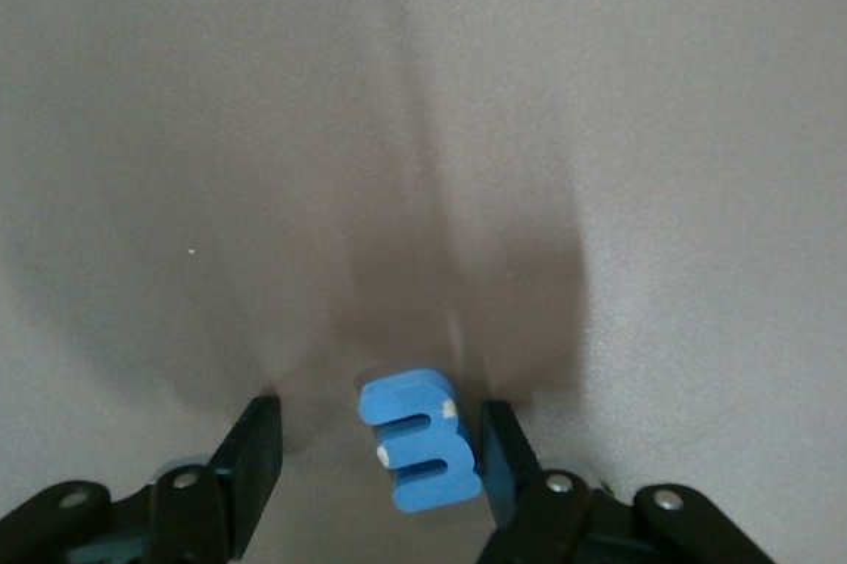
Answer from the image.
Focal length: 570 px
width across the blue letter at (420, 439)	0.9 in
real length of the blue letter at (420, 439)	1.5 in
